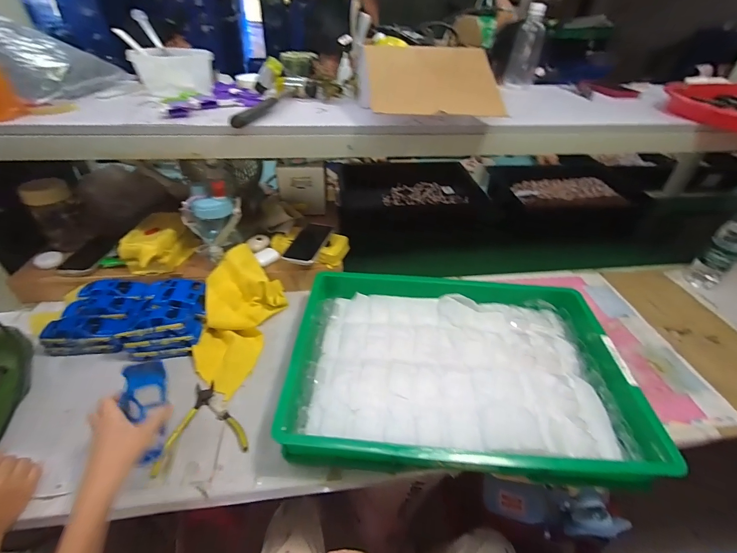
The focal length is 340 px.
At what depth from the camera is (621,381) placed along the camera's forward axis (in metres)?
0.56

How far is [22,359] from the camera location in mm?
603

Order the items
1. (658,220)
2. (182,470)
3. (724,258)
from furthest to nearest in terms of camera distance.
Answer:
(658,220)
(724,258)
(182,470)

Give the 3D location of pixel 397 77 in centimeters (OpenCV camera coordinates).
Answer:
(5.2, -36.1, 61.6)

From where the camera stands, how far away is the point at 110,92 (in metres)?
0.77

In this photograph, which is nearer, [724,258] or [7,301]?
[7,301]

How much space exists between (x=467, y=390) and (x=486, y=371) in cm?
4.9

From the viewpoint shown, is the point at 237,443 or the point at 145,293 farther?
the point at 145,293

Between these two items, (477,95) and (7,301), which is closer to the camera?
(477,95)

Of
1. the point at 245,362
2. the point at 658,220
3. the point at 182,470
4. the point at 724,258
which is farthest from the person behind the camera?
the point at 658,220

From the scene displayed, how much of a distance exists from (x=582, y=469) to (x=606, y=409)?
0.15 meters

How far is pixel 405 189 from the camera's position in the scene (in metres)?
1.22

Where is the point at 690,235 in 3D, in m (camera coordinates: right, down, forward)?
(1.217, -0.156, 1.285)

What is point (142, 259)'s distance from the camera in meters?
0.71

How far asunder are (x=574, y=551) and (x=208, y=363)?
3.865ft

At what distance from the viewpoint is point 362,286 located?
745 millimetres

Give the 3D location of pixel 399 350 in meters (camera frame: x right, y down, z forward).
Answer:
(0.056, 0.134, 0.618)

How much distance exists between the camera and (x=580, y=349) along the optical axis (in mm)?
643

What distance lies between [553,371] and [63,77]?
3.613 ft

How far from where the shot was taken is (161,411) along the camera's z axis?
1.454 feet

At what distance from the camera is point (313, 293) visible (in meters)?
0.67

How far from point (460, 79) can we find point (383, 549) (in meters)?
1.25

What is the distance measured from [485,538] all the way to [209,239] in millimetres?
838
